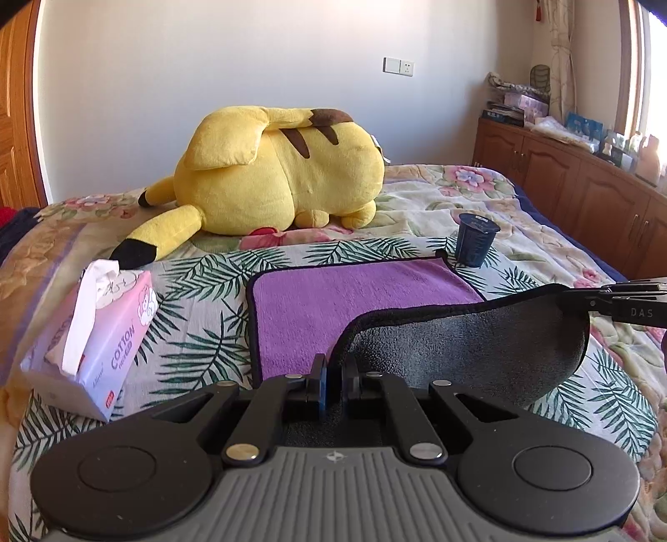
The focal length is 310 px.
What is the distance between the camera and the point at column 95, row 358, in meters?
The depth is 0.178 m.
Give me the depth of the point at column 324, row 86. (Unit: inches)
That's 48.7 in.
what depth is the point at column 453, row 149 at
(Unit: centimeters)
Around 158.7 cm.
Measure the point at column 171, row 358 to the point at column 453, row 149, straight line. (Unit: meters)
Roughly 1.801 m.
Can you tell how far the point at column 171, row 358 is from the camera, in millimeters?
About 253 mm from the camera.
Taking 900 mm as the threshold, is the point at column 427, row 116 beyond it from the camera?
Yep.
